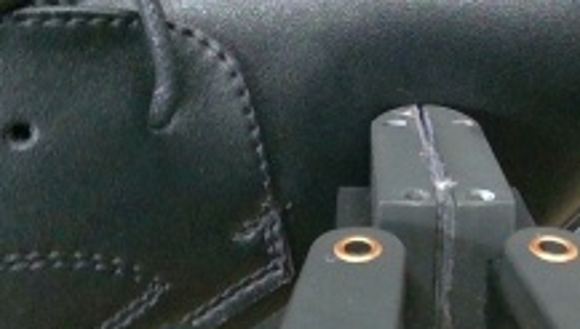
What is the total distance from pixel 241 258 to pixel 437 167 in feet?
0.12

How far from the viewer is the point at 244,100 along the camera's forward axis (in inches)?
3.78

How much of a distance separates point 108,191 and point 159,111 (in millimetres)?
15

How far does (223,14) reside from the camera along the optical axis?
96 millimetres

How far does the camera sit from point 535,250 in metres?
0.07

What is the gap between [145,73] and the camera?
95mm

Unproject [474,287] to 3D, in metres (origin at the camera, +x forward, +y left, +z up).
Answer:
(0.081, -0.026, -0.017)

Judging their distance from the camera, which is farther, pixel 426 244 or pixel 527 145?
pixel 527 145

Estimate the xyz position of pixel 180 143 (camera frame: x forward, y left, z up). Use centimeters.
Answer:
(9.6, 1.7, 0.4)

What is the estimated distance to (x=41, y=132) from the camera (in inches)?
3.67

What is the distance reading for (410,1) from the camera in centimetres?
10.1

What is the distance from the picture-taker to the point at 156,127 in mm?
95

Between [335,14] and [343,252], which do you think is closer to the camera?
[343,252]

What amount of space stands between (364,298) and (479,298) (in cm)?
2.5

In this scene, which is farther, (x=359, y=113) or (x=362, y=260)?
(x=359, y=113)

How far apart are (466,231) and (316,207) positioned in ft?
0.11

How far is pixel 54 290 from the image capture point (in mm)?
95

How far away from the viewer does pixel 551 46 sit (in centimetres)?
10.1

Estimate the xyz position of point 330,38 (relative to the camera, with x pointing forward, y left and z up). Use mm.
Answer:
(99, -7, 22)

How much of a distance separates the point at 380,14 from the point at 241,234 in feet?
0.15

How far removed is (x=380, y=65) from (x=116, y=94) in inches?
1.72
